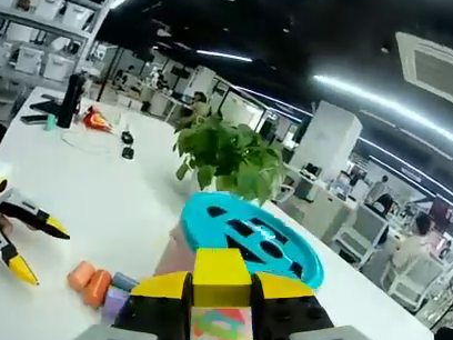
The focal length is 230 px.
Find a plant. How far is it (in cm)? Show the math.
Pixel: (230, 153)
Opposite edges: (178, 141), (281, 175)
Apparent size = √((281 − 178)² + (175 − 141)²) = 108 px
Actual size ≈ 33.7 cm
Depth = focal length × actual size / apparent size = 230 × 33.7 / 108 = 71.8 cm
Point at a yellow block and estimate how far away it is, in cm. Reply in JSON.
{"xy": [222, 280], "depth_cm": 10.9}
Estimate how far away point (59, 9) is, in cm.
148.4
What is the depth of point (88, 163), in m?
0.66
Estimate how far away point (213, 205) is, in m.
0.33
